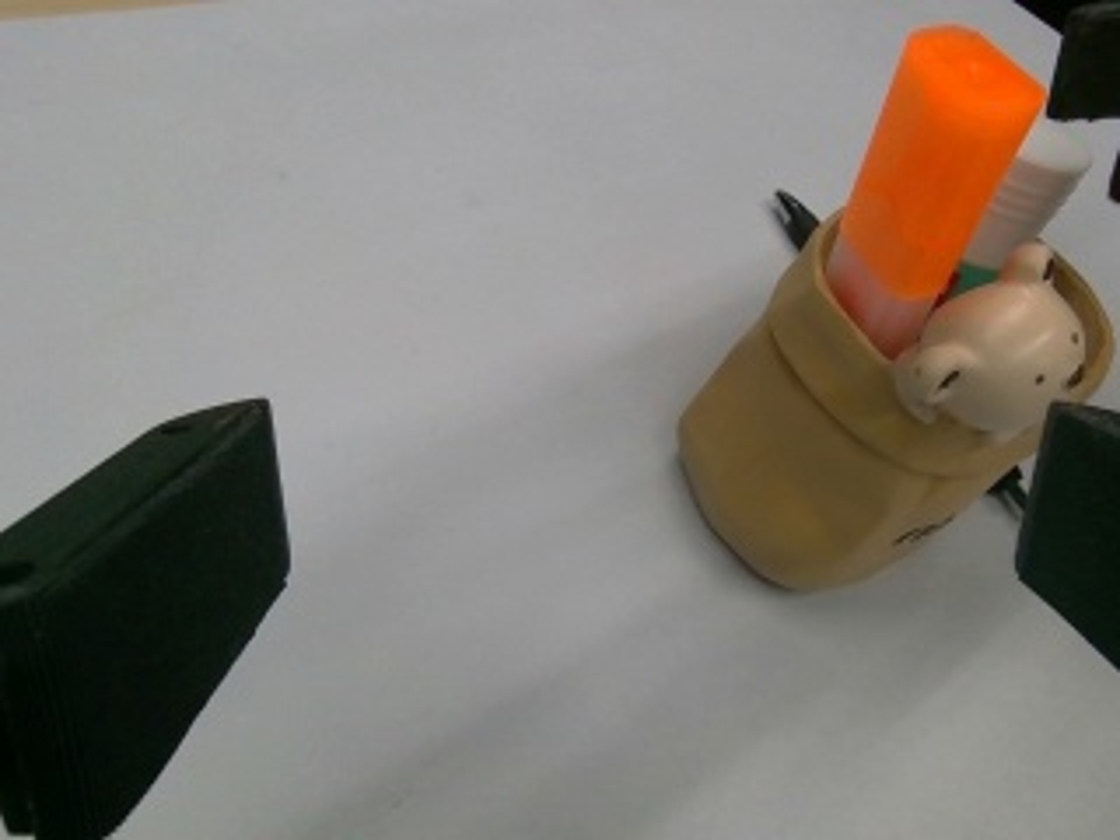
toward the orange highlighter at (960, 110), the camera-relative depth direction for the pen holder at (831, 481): closer
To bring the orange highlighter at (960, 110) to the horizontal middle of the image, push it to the left.
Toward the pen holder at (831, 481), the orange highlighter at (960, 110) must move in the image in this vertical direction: down.
